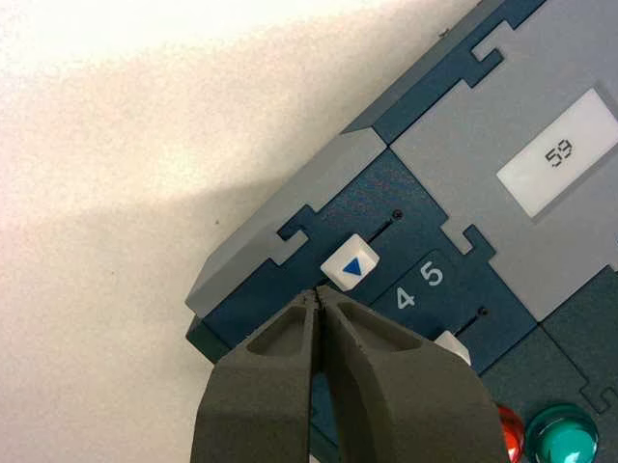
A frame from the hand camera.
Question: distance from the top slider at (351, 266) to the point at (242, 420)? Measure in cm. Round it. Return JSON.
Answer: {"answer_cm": 9}

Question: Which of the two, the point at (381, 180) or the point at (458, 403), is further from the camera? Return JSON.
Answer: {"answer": "point at (381, 180)"}

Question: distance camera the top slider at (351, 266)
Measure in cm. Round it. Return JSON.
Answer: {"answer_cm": 15}

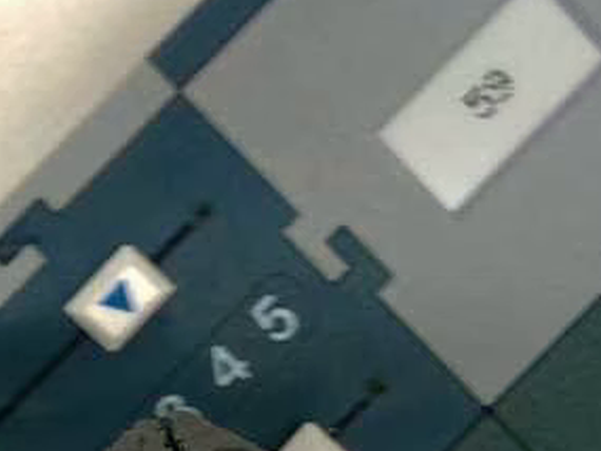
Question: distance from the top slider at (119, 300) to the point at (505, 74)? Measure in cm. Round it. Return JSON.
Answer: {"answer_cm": 10}

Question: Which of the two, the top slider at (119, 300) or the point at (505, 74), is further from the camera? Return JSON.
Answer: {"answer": "point at (505, 74)"}

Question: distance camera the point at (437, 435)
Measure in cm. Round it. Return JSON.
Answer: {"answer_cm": 21}

